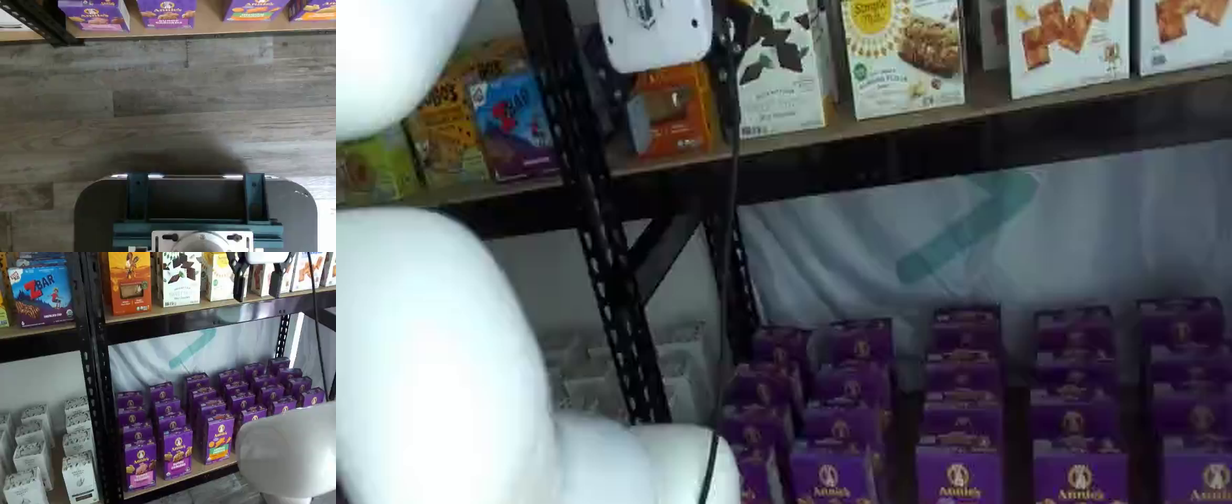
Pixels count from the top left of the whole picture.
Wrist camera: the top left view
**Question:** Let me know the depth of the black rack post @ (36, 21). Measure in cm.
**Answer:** It's about 78.0 cm away.

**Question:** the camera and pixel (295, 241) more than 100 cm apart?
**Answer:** Nope

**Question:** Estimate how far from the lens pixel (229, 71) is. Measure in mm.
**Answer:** Maybe 988 mm.

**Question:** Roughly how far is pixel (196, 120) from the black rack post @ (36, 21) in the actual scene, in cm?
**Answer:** Somewhere around 51.4 cm.

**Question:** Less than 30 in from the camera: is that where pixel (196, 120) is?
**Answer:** Nope

